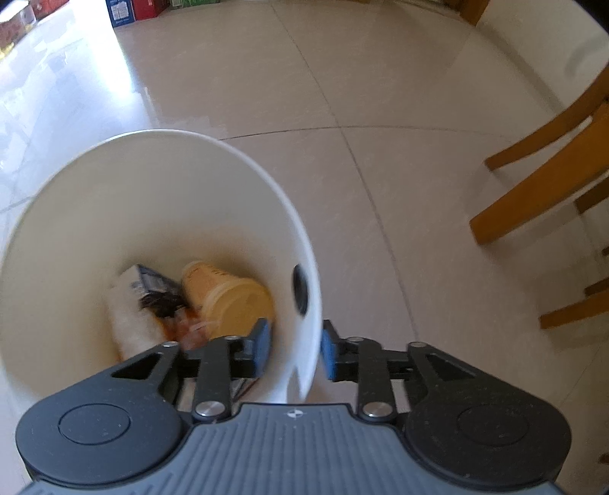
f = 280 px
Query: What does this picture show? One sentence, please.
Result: A two-fingered gripper is at the rim of a white round container holding a few items, on a shiny tiled floor.
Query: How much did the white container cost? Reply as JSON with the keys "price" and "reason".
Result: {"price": null, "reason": "The photo doesn't show what the container cost, so I can't tell."}
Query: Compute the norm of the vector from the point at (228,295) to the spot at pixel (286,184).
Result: ~262 millimeters.
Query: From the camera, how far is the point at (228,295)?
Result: ~260 millimeters.
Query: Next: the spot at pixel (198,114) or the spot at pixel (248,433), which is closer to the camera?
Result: The spot at pixel (248,433).
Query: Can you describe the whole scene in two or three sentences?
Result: A white round container with a few packaged items inside, including one with a yellow-orange lid, stands on a glossy beige tiled floor. A black gripper with blue-tipped fingers reaches in from the bottom of the view, with its fingers on either side of the container's wall. Wooden furniture legs are visible on the right, and some colourful packages sit at the top left.
